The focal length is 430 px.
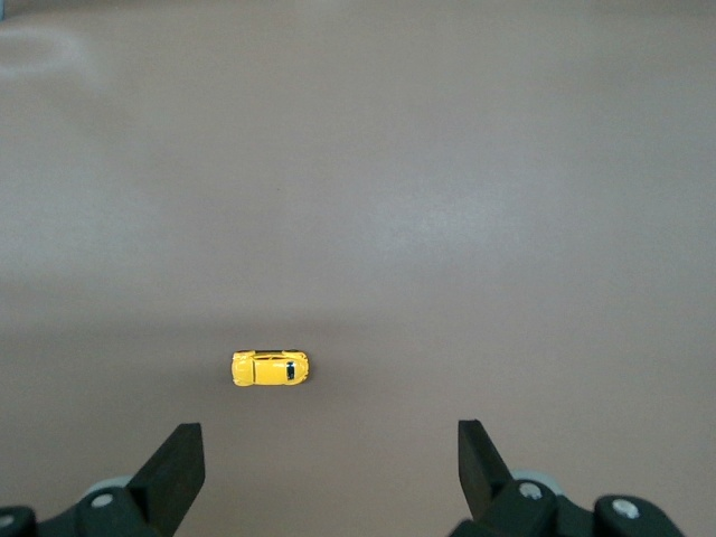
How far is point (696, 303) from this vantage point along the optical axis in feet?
1.955

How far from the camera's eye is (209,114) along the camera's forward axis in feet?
2.010

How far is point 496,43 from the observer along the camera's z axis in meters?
0.596

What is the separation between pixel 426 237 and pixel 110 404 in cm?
52.1

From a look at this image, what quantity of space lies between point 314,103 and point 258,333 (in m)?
0.336

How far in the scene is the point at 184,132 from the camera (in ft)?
2.017

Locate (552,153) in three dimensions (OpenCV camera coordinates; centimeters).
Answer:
(26.5, -16.2, 59.7)

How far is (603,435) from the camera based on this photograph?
60.5 centimetres

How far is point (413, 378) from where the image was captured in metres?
0.613

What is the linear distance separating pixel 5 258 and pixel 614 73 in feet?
2.986

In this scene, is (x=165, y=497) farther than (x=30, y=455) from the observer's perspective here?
No

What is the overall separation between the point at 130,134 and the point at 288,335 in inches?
14.43

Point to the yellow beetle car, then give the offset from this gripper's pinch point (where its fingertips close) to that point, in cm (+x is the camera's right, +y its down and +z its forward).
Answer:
[271,369], offset (-10.9, 7.4, 41.7)

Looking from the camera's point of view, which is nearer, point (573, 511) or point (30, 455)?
point (573, 511)

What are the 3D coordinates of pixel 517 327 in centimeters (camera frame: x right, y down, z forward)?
(21.9, 8.0, 60.5)

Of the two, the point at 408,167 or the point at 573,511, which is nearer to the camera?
the point at 573,511

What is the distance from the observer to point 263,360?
0.585 metres

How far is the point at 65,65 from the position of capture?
61.8 centimetres
